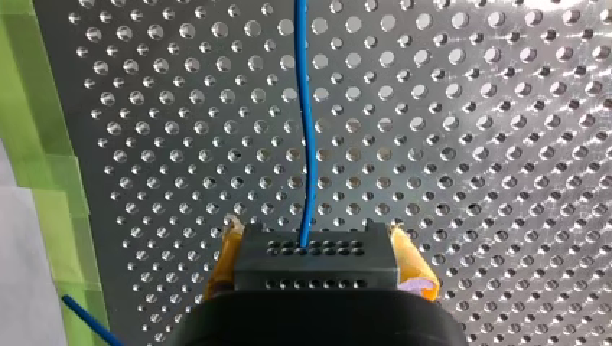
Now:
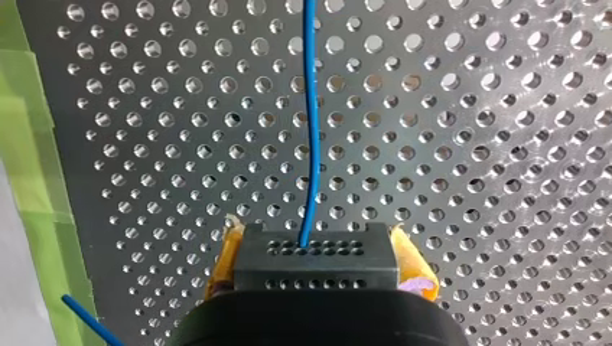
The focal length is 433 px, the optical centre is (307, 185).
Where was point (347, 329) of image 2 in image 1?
on the gripper
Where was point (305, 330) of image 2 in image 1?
on the gripper
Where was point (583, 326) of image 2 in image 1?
out of view
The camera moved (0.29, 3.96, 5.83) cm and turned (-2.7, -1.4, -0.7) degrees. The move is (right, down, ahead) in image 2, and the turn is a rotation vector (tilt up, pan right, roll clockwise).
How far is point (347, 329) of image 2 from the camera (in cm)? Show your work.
In image 1: it moves with the camera, so can't triangulate
Depth ≈ 7.3 cm
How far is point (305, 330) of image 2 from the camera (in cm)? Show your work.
In image 1: it moves with the camera, so can't triangulate
Depth ≈ 7.3 cm
